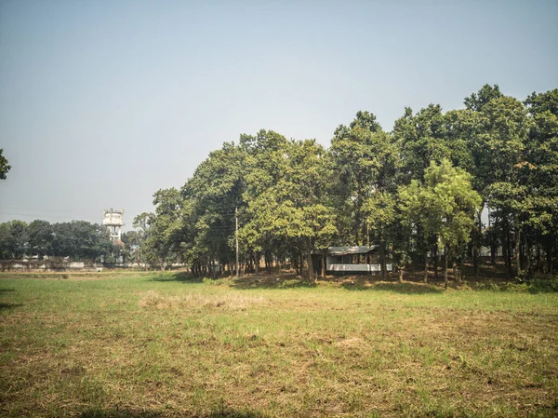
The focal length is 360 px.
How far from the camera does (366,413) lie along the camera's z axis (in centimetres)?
788

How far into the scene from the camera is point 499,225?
138 ft

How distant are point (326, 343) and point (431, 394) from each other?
5.37 m

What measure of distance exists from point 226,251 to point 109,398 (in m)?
47.3

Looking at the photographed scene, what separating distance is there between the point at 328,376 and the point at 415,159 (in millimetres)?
31992

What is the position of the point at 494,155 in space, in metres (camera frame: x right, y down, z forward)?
(20.40, -5.02, 34.06)

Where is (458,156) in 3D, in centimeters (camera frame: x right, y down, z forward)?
(1796, -520, 3588)

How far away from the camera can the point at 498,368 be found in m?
10.5

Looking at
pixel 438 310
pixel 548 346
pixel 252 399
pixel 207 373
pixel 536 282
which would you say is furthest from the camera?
pixel 536 282

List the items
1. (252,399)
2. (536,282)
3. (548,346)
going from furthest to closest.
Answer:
1. (536,282)
2. (548,346)
3. (252,399)

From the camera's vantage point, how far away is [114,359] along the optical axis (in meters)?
11.9

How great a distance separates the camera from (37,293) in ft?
109

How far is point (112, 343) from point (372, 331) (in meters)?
10.8

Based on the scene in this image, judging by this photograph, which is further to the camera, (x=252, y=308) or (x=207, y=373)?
(x=252, y=308)

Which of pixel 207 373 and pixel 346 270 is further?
pixel 346 270

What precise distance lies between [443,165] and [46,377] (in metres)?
32.3

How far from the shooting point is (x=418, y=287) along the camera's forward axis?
3506 cm

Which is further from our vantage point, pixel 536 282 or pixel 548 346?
pixel 536 282

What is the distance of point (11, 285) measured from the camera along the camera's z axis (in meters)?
42.3

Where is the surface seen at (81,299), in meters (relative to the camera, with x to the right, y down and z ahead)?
(-16.31, 7.45, 29.67)

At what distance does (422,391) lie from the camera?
889 cm

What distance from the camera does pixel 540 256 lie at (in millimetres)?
50656

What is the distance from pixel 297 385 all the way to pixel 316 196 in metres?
33.2
